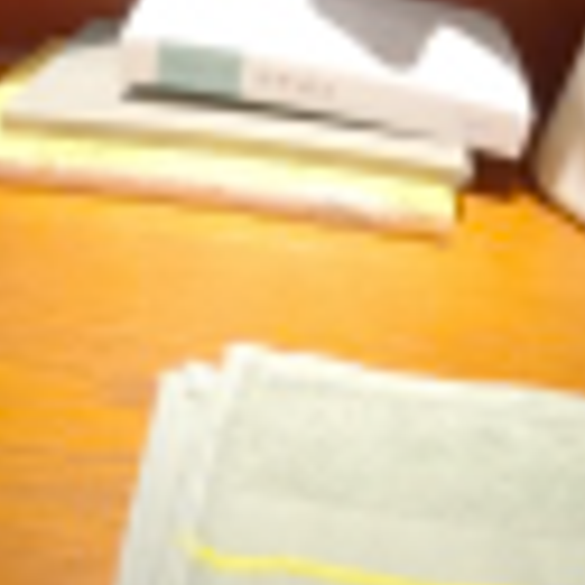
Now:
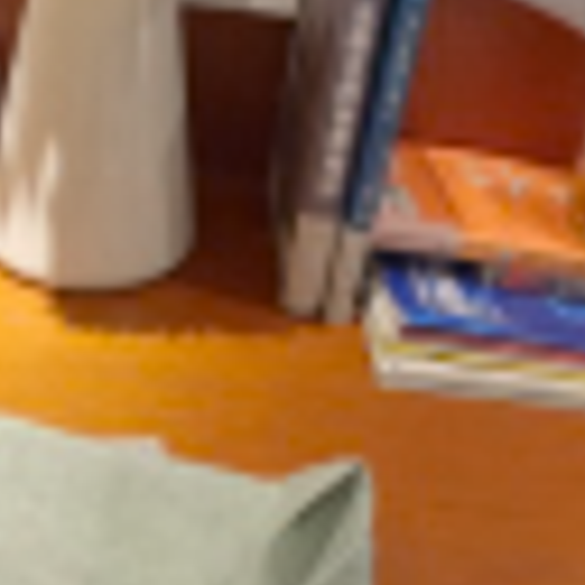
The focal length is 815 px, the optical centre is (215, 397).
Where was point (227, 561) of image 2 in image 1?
out of view
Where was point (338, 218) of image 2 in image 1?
out of view
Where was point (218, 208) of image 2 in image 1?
out of view
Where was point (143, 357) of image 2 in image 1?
out of view
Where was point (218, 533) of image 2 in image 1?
out of view
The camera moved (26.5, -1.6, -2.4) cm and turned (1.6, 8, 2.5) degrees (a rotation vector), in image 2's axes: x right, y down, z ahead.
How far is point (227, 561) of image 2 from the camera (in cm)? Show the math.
In image 1: out of view, so can't triangulate
Depth by eye ≈ 30.5 cm
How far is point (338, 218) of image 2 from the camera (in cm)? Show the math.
In image 1: out of view, so can't triangulate
Depth by eye ≈ 43.1 cm
